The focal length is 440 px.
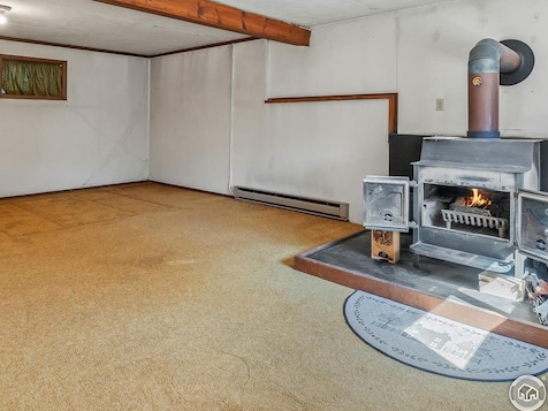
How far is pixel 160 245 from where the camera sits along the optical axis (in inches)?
153

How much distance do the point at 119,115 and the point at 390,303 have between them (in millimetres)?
5896

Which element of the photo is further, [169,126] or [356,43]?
[169,126]

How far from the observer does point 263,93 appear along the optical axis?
5.68 meters

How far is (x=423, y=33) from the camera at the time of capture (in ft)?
13.5

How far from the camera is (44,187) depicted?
653cm

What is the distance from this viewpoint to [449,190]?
3.14m

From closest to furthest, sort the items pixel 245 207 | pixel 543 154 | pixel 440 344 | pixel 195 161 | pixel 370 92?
1. pixel 440 344
2. pixel 543 154
3. pixel 370 92
4. pixel 245 207
5. pixel 195 161

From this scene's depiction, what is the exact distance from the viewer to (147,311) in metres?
2.59

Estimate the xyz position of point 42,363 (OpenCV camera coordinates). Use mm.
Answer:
(-1035, 702, 2032)

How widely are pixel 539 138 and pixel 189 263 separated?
2.95 m

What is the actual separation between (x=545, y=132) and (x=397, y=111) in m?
1.33

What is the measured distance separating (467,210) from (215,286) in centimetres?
175

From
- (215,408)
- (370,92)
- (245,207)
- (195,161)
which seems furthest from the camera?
(195,161)

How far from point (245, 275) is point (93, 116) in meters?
4.90

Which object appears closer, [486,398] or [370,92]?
[486,398]

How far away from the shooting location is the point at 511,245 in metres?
2.69

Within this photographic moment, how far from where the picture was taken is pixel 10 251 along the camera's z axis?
3680 millimetres

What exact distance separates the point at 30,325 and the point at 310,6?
3.46 meters

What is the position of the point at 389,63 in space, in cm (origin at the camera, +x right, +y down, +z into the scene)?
(117, -143, 440)

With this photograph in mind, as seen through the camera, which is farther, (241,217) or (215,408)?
(241,217)

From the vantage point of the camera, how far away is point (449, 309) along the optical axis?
252 cm

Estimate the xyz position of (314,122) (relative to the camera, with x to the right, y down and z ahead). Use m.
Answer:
(0.48, -0.97, 5.11)
